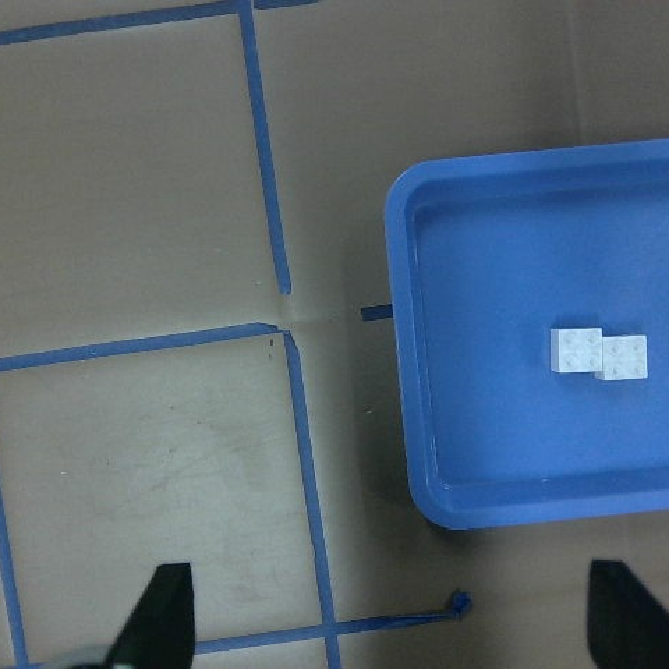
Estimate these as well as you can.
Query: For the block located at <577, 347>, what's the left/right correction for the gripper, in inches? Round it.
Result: 6 inches to the right to line up with the block located at <577, 347>.
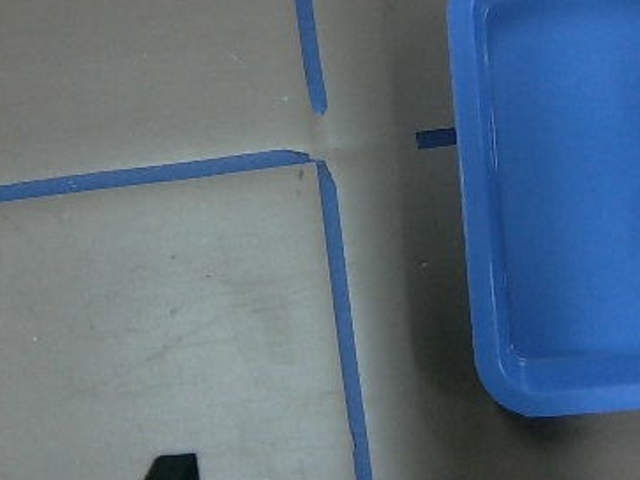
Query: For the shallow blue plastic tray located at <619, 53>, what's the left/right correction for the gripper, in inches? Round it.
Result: 5 inches to the right to line up with the shallow blue plastic tray located at <619, 53>.
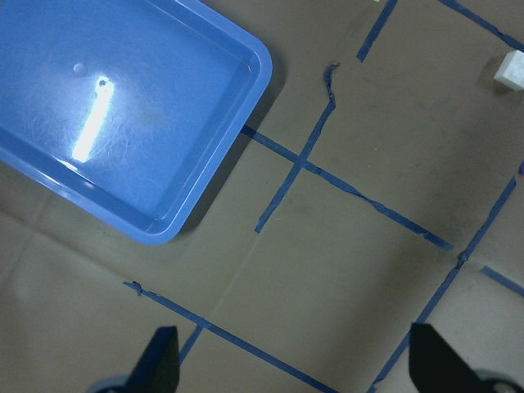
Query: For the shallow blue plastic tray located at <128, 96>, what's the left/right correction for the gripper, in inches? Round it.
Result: 7 inches to the left to line up with the shallow blue plastic tray located at <128, 96>.
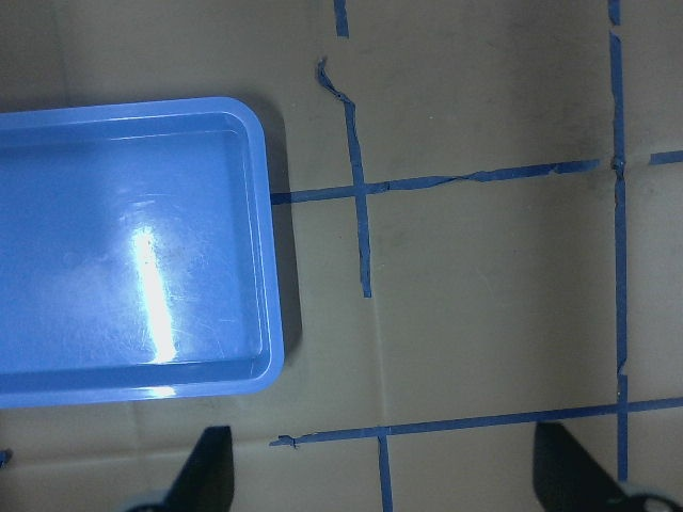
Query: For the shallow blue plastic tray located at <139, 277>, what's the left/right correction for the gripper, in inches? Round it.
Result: 8 inches to the left to line up with the shallow blue plastic tray located at <139, 277>.
